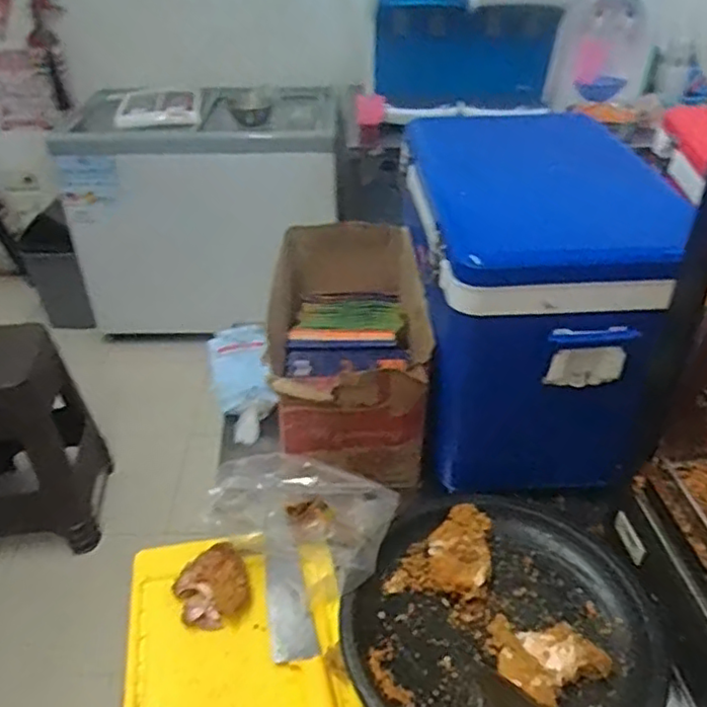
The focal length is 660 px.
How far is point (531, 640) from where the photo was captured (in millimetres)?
723

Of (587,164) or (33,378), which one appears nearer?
(587,164)

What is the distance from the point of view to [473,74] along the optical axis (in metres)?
2.15

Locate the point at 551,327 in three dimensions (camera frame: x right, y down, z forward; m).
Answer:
(0.229, -0.030, 0.765)

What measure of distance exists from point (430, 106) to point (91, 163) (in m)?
1.09

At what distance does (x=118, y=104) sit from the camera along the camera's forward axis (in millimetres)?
2336

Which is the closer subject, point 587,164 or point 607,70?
point 587,164

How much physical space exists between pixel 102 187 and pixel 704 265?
197.9cm

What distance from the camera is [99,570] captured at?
173.4 centimetres

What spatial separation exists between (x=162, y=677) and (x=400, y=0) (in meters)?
1.96

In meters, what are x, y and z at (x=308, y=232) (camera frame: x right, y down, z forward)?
(-0.072, -0.195, 1.061)

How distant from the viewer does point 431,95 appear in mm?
2219

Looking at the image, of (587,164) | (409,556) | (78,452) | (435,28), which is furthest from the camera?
(435,28)

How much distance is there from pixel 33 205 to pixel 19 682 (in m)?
1.69

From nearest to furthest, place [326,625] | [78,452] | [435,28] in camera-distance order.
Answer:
[326,625]
[78,452]
[435,28]

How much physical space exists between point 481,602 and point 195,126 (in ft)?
7.20

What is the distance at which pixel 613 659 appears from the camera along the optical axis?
2.366 ft

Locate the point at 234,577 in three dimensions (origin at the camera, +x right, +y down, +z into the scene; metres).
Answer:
(-0.139, 0.262, 0.772)

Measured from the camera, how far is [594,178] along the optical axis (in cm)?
100.9

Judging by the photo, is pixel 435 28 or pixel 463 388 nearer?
pixel 463 388

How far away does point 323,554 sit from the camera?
0.81 m

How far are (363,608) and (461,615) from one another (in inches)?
4.56

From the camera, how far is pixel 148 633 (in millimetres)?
736
